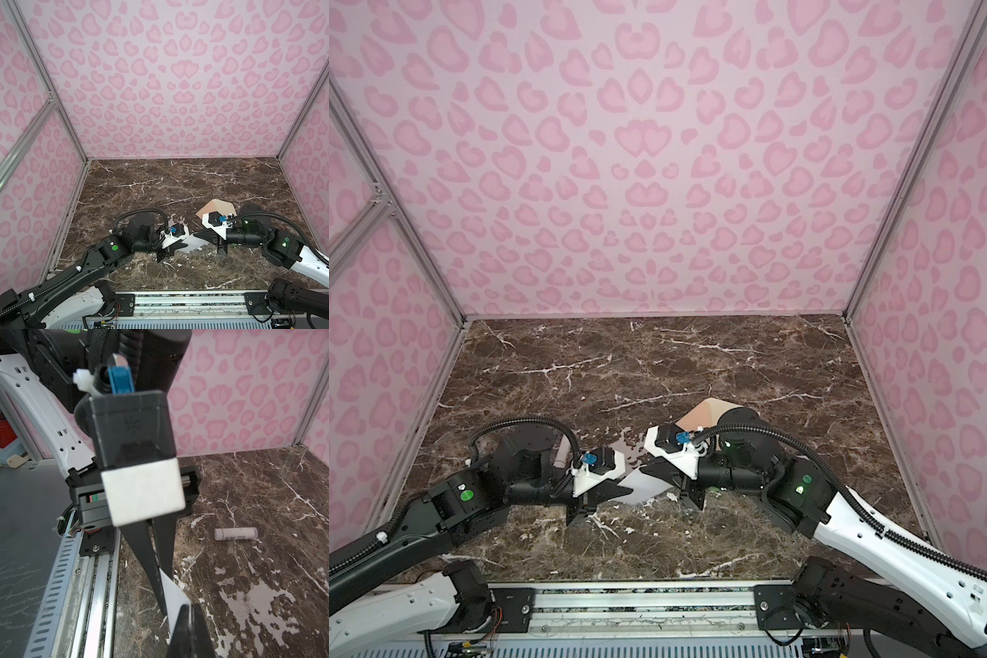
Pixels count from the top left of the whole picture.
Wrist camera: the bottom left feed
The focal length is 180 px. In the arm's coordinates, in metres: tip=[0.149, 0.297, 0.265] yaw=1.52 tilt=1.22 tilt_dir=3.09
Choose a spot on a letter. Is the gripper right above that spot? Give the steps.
Letter: pixel (174, 594)
Spot straight below the gripper: (184, 653)
Error right in the image ≈ -0.009 m
Error up in the image ≈ 0.014 m
Image right, in the arm's axes = (cos(yaw), sin(yaw)) = (cos(1.52), sin(1.52)) = (0.051, 0.999)
Image up, in the arm's axes = (-sin(yaw), cos(yaw)) = (-0.999, 0.051)
Move = error right × image right + error up × image up = -0.009 × (0.051, 0.999) + 0.014 × (-0.999, 0.051) = (-0.014, -0.008) m
Target = tip + move = (0.149, 0.297) + (-0.014, -0.008) = (0.135, 0.289) m
Length of the move = √((-0.014)² + (-0.008)²) = 0.016 m
Lined up (within 0.02 m)? 0.016 < 0.02, so yes
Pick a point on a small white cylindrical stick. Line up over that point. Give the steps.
Small white cylindrical stick: pixel (236, 534)
Spot straight below the gripper: (184, 653)
Error right in the image ≈ 0.115 m
Error up in the image ≈ 0.198 m
Image right, in the arm's axes = (cos(yaw), sin(yaw)) = (cos(1.52), sin(1.52)) = (0.051, 0.999)
Image up, in the arm's axes = (-sin(yaw), cos(yaw)) = (-0.999, 0.051)
Move = error right × image right + error up × image up = 0.115 × (0.051, 0.999) + 0.198 × (-0.999, 0.051) = (-0.192, 0.125) m
Target = tip + move = (0.149, 0.297) + (-0.192, 0.125) = (-0.043, 0.422) m
Length of the move = √((-0.192)² + 0.125²) = 0.229 m
Already lined up (within 0.02 m)? 0.229 ≥ 0.02, so no
